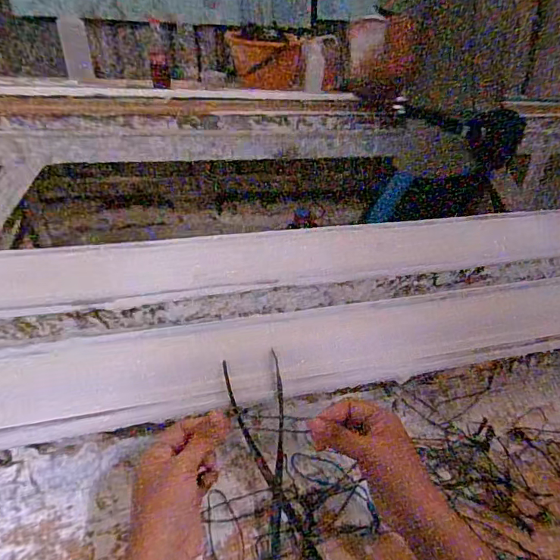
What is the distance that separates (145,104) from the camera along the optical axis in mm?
1408

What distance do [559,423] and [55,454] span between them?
1.782ft

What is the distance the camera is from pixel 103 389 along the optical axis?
55.1 cm

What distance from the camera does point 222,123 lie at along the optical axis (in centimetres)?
144.6

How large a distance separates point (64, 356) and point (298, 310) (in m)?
0.291

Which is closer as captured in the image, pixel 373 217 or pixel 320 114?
pixel 373 217

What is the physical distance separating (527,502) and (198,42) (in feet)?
7.625

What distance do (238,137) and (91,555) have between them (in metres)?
1.248

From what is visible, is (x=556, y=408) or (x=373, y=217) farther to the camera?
(x=373, y=217)

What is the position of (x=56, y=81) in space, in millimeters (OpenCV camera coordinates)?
(-760, -702, 1785)

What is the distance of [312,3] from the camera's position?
229.5 centimetres

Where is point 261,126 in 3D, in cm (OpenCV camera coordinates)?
(-4.1, -48.0, 146.8)

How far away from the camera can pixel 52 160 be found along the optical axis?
1439mm

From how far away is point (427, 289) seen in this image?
2.285ft

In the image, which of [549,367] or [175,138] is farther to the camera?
[175,138]

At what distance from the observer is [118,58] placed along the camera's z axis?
219.7 centimetres

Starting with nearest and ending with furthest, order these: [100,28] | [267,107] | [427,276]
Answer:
[427,276] < [267,107] < [100,28]

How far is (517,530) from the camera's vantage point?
410mm

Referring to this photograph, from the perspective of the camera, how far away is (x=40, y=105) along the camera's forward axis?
1.366 m

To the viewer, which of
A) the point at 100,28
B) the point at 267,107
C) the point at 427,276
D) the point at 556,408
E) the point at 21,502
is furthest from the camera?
the point at 100,28

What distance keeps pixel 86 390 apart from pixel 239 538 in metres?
0.238

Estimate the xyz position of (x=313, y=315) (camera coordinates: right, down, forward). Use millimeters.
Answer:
(55, 52, 681)

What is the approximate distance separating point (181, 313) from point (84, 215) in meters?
1.071
